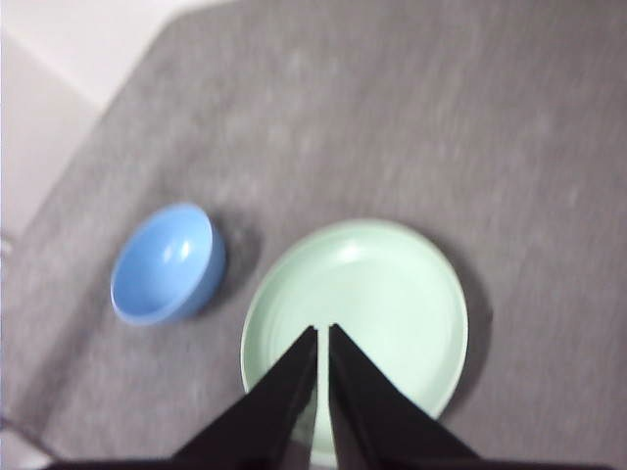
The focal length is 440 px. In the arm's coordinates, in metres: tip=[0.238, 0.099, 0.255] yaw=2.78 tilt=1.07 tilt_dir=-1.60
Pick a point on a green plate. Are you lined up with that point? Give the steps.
Green plate: pixel (368, 276)
Spot straight below the gripper: (500, 457)
Error right in the image ≈ -0.079 m
Error up in the image ≈ 0.151 m
Image right, in the arm's axes = (cos(yaw), sin(yaw)) = (cos(2.78), sin(2.78)) = (-0.935, 0.354)
Image up, in the arm's axes = (-sin(yaw), cos(yaw)) = (-0.354, -0.935)
Move = error right · image right + error up · image up = -0.079 · (-0.935, 0.354) + 0.151 · (-0.354, -0.935) = (0.020, -0.169) m
New position = tip + move = (0.238, 0.099) + (0.020, -0.169) = (0.258, -0.070) m
Distance to move = √(0.020² + (-0.169)²) = 0.170 m
Lined up (within 0.02 m)? 0.170 ≥ 0.02, so no
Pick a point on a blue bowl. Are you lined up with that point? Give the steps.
Blue bowl: pixel (168, 271)
Spot straight below the gripper: (500, 457)
Error right in the image ≈ -0.316 m
Error up in the image ≈ 0.208 m
Image right, in the arm's axes = (cos(yaw), sin(yaw)) = (cos(2.78), sin(2.78)) = (-0.935, 0.354)
Image up, in the arm's axes = (-sin(yaw), cos(yaw)) = (-0.354, -0.935)
Move = error right · image right + error up · image up = -0.316 · (-0.935, 0.354) + 0.208 · (-0.354, -0.935) = (0.222, -0.306) m
New position = tip + move = (0.238, 0.099) + (0.222, -0.306) = (0.460, -0.207) m
Distance to move = √(0.222² + (-0.306)²) = 0.378 m
Lined up (within 0.02 m)? 0.378 ≥ 0.02, so no
